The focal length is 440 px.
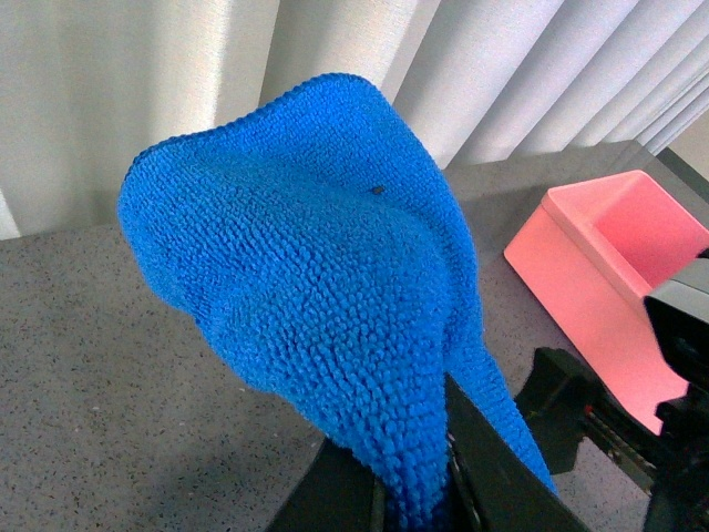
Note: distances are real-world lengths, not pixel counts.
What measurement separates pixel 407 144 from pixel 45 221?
0.360 m

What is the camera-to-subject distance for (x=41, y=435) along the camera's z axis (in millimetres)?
276

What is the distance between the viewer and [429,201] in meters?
0.131

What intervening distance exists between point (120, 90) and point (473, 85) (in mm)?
389

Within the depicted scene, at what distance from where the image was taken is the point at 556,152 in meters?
0.838

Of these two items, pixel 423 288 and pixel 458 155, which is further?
pixel 458 155

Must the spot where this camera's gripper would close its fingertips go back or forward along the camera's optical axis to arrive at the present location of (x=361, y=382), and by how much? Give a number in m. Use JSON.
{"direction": "back", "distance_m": 0.033}

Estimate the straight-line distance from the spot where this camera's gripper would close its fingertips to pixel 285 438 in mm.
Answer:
257

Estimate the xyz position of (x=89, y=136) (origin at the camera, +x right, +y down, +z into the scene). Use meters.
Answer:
(-0.210, -0.108, 0.348)

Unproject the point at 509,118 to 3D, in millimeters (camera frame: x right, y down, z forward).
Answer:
(227, -226, 645)

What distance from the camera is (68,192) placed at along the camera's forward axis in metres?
0.366

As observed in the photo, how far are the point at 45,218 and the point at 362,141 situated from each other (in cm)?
34.8

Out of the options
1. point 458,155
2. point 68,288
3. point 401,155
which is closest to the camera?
point 401,155

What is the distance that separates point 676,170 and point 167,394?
1136 millimetres

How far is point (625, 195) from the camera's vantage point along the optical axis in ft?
2.034

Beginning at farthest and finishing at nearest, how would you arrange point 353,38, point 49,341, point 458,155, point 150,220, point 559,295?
1. point 458,155
2. point 559,295
3. point 353,38
4. point 49,341
5. point 150,220

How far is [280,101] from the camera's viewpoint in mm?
136

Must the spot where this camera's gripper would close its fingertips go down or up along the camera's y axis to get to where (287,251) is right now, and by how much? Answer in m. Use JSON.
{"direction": "up", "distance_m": 0.026}

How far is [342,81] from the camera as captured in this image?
0.467 ft

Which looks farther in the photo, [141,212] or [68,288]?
[68,288]

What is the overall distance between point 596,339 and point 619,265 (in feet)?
0.275

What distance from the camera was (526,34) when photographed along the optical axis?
49.3 cm

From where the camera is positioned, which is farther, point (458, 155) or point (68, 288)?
point (458, 155)

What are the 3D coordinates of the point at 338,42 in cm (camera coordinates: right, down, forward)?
(-1.3, -20.0, 38.2)

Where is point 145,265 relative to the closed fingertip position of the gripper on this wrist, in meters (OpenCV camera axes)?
(-0.060, -0.023, 0.007)

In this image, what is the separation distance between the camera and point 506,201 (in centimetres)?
66.4

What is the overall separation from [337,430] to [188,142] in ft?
0.294
